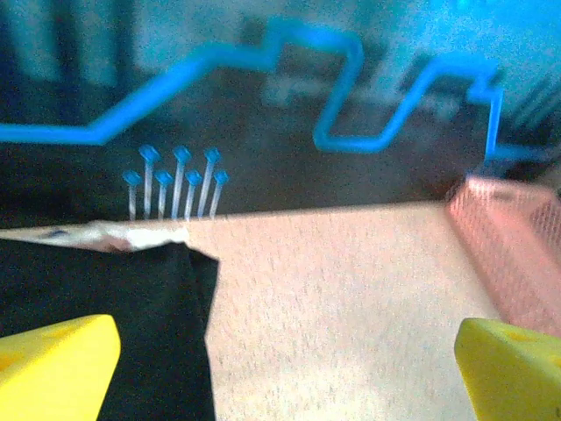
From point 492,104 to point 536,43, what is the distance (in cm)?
9.4

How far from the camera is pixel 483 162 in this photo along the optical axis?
0.649 m

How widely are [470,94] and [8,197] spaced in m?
0.602

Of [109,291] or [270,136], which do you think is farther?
[270,136]

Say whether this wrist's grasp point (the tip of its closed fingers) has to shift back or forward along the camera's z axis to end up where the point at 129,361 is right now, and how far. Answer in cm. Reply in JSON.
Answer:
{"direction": "forward", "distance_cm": 19.5}

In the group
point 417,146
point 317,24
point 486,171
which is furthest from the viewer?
point 486,171

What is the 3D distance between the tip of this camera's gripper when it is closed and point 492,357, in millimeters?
50

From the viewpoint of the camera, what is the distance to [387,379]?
44.1cm

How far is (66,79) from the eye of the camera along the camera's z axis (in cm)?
29.6

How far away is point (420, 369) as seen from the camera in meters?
0.465

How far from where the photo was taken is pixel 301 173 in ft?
1.649

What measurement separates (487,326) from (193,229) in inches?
17.55

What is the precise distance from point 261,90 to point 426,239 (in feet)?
1.453

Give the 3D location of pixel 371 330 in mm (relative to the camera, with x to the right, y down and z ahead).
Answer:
(128, 170, 480)

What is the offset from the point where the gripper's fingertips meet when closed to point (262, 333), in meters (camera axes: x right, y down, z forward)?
(-0.024, 0.121, 0.334)

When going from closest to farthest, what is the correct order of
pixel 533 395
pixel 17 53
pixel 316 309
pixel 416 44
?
pixel 533 395
pixel 17 53
pixel 416 44
pixel 316 309

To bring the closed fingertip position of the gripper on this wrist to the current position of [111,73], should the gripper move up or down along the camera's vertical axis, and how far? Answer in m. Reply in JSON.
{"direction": "up", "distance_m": 0.157}

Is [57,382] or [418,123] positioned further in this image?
[418,123]

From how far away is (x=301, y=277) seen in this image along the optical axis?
499 millimetres

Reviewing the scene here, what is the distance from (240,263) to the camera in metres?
0.481

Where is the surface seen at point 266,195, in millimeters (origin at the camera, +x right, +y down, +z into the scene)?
(-22, -22, 516)

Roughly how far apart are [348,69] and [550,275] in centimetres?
63.8

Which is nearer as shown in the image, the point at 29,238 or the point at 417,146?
the point at 29,238

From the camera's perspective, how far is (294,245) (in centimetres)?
53.3

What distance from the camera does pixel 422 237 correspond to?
2.113 feet

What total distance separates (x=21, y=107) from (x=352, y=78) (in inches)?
13.22

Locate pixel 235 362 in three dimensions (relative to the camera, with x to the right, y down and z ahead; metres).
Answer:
(-0.052, 0.177, 0.395)
